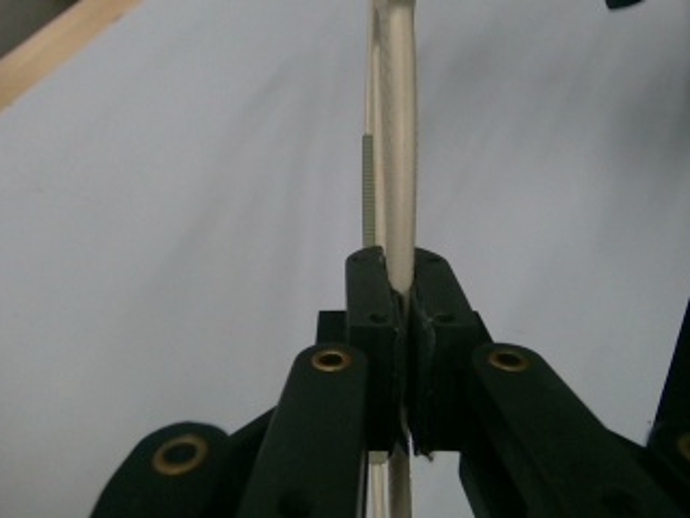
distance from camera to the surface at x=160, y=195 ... 320 mm
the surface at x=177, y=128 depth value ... 352 mm
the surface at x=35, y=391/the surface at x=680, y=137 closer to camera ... the surface at x=35, y=391
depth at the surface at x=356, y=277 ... 94 mm
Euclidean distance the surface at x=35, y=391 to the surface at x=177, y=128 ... 201 mm
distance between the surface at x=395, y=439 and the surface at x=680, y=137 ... 330 mm
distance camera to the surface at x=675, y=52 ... 348 mm
